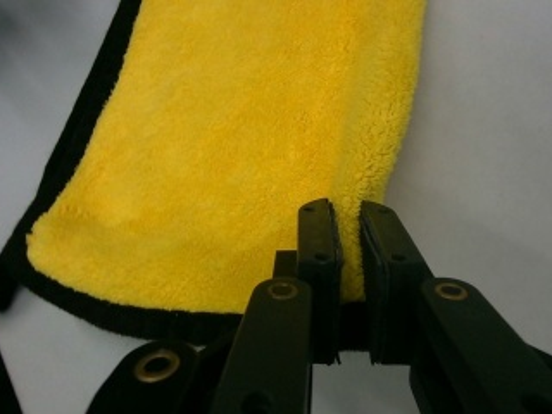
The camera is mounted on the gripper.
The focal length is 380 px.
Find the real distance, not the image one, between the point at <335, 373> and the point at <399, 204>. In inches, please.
2.4 in
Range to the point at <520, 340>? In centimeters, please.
5.4 cm
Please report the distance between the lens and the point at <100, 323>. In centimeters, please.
13.8 cm
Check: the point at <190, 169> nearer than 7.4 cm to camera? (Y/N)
N
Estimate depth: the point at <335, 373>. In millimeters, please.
119 mm
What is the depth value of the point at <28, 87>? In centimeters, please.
23.5 cm
